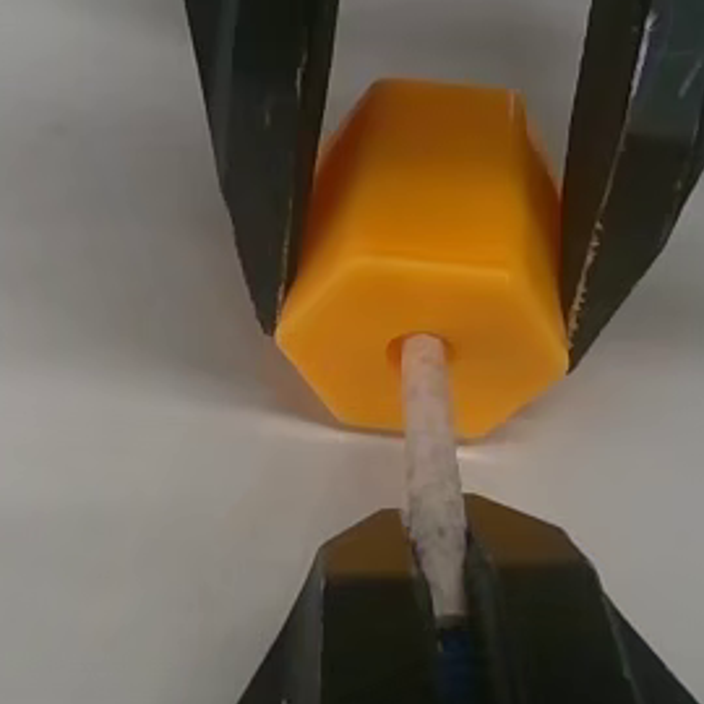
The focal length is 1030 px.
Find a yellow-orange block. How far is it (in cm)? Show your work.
Position in the image: (434, 207)
Endpoints: (303, 246), (555, 269)
Size in pixels = √((555 - 303)² + (269 - 246)²) = 253 px
Real size ≈ 2.7 cm
Distance from the camera = focal length · real size / size in pixels = 1030 · 2.7 / 253 = 11.0 cm
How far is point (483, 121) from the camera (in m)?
0.119
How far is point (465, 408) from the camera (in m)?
0.117
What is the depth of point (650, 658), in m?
0.071
